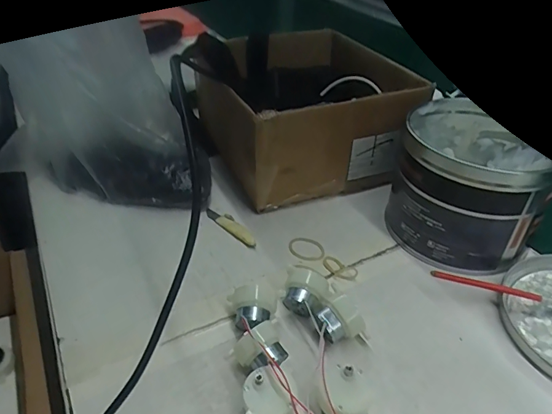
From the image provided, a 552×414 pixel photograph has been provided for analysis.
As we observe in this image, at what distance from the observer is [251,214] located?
1.401 ft

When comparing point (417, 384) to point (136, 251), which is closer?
point (417, 384)

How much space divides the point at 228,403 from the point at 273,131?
8.46 inches

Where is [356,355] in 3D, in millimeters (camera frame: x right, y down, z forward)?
(56, 103, 303)

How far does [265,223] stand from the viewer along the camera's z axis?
1.375 feet

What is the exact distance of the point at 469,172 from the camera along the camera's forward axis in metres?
0.35

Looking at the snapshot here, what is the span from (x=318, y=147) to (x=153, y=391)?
247 millimetres

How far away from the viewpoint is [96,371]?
0.970 feet

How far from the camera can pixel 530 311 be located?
338 millimetres

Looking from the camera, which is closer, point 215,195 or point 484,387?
point 484,387

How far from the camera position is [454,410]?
274mm

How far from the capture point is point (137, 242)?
1.310 ft

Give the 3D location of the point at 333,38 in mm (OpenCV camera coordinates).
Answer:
(72, -212, 551)

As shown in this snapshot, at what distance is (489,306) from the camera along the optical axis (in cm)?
34.1

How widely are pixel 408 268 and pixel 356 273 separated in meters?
0.05

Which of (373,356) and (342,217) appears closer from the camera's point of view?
(373,356)

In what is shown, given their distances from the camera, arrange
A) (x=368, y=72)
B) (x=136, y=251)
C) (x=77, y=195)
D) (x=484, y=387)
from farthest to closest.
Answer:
(x=368, y=72) → (x=77, y=195) → (x=136, y=251) → (x=484, y=387)

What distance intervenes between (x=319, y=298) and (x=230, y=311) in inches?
2.62

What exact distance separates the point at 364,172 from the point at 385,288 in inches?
5.49

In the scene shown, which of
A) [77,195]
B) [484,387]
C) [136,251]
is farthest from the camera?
[77,195]

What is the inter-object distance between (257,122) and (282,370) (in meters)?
0.20

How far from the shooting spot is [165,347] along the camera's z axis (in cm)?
30.7

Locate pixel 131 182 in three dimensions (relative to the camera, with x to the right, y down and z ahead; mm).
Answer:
(-143, -25, 433)
